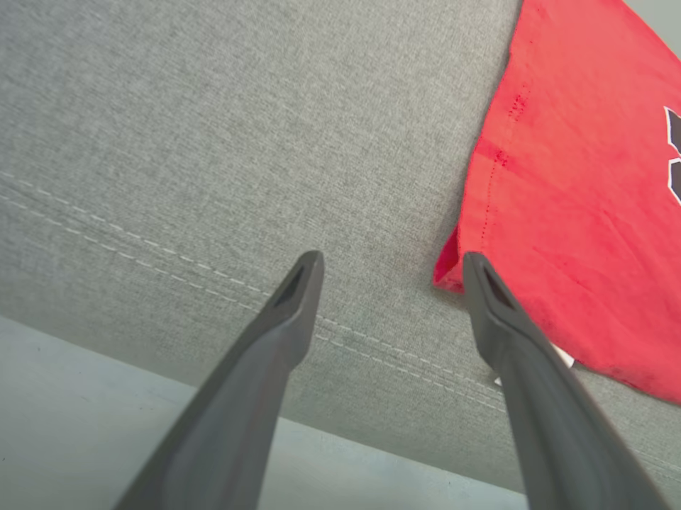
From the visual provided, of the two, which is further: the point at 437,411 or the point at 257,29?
the point at 437,411

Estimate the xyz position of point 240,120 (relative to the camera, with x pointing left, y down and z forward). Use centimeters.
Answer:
(3.7, -5.0, 13.3)

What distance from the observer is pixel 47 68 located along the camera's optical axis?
4.56 inches

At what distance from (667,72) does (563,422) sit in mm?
347

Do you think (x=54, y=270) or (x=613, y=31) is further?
(x=613, y=31)

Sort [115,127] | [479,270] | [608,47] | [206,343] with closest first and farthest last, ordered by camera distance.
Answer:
[479,270] → [115,127] → [206,343] → [608,47]

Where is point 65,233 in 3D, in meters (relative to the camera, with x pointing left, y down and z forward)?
(0.092, -0.007, 0.125)

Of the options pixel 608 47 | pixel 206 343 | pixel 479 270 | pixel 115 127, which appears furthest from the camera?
pixel 608 47

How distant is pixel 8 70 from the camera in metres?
0.113

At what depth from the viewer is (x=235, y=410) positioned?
0.068 meters

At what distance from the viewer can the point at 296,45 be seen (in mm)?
141

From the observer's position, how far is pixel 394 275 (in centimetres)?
14.5

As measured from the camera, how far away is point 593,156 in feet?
0.571

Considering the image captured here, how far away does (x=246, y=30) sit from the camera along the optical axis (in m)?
0.136

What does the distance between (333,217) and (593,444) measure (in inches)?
4.27

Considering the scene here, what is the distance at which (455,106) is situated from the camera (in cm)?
15.7

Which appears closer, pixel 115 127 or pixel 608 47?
pixel 115 127

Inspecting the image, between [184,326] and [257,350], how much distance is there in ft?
0.274

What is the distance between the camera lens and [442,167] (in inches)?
5.92

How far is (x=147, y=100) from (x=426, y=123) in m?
0.108

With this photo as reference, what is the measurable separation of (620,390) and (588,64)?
0.197 m

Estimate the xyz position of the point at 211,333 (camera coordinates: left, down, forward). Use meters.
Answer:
(0.052, 0.032, 0.149)

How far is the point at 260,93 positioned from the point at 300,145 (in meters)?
0.025
